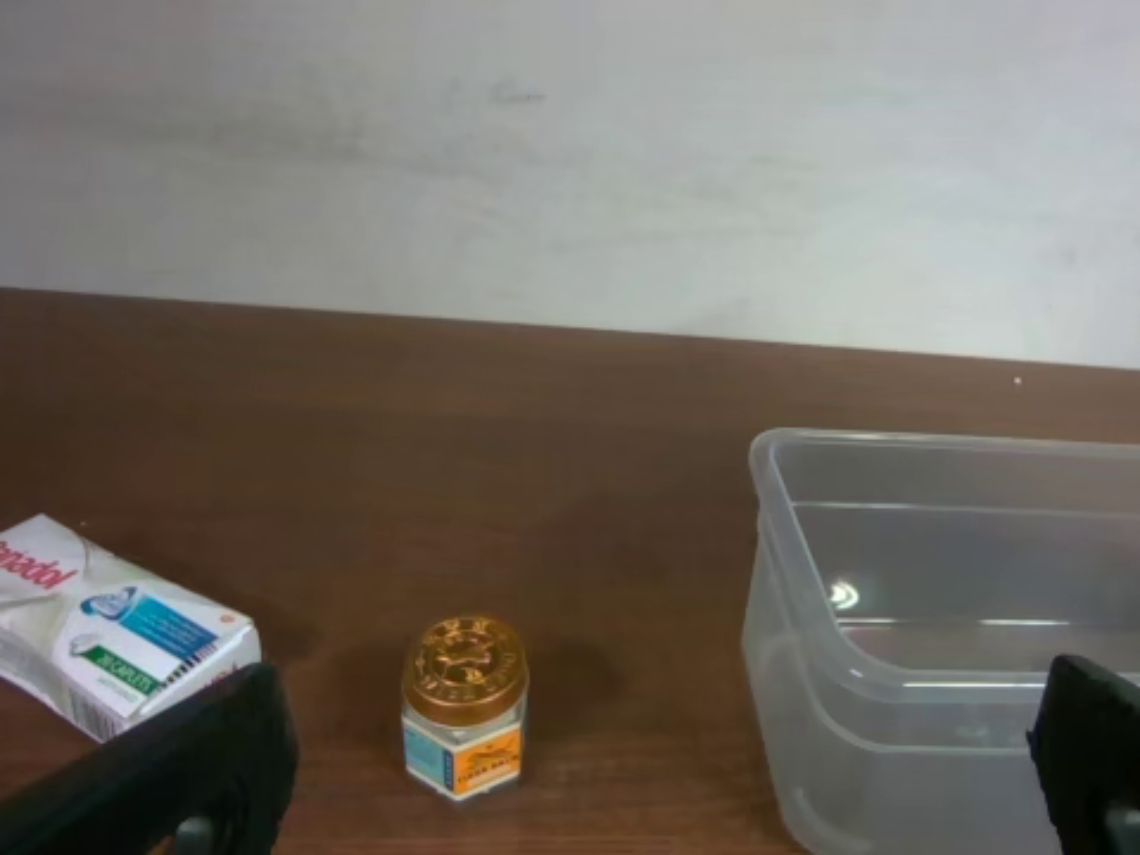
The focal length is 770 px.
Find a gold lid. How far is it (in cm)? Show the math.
Location: (466, 661)
Edges: (404, 670), (526, 670)
Span in pixels = 526 − 404 = 122 px
Physical span ≈ 3.8 cm
Depth = focal length × physical span / span in pixels = 770 × 3.8 / 122 = 24.0 cm
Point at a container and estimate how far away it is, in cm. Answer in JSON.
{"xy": [967, 556], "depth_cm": 34.9}
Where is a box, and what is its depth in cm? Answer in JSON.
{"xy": [112, 642], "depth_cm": 25.8}
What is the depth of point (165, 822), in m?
0.072
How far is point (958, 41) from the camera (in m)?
0.550
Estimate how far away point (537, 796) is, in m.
0.267
